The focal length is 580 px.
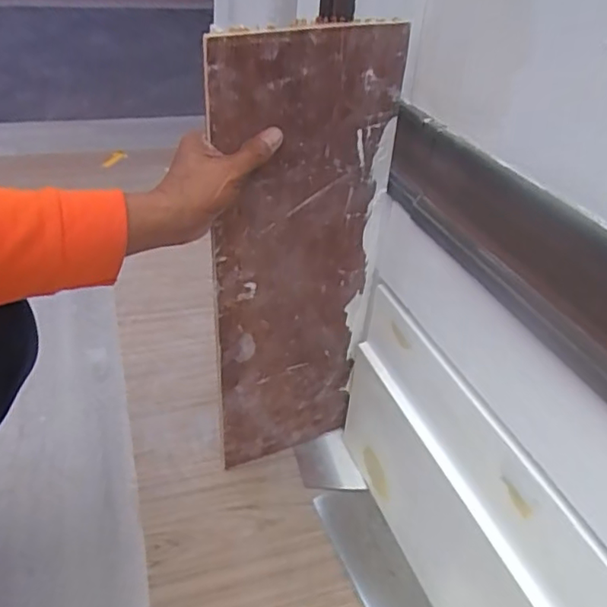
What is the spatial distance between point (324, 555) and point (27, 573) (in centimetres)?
34.4

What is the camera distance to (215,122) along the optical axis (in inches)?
19.76

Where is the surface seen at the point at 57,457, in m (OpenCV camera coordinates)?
(-0.334, 0.209, 0.778)

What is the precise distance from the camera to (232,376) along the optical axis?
695mm

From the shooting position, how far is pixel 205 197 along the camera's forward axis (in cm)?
49.9

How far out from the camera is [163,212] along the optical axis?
489 mm

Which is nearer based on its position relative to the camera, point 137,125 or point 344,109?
point 344,109

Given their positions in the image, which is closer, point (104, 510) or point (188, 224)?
point (188, 224)

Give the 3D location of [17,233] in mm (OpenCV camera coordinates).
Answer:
(-213, -52, 423)

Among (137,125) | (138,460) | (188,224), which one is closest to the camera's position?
(188,224)

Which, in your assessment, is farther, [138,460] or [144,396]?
[144,396]

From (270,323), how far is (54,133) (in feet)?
4.659

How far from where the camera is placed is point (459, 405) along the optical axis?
1.861ft

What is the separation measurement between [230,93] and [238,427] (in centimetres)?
43.6

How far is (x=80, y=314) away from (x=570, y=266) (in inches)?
33.86

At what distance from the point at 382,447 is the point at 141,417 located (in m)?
0.362

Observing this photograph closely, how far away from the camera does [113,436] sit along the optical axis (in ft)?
2.700

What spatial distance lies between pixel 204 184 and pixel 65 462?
48.0 centimetres

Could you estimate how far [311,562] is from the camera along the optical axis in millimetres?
691

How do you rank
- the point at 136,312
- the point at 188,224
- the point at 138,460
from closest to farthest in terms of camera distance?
the point at 188,224, the point at 138,460, the point at 136,312

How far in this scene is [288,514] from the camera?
748 millimetres

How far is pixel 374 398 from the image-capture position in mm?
747

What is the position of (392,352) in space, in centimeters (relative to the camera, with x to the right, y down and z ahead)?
(10.4, 5.7, 67.6)
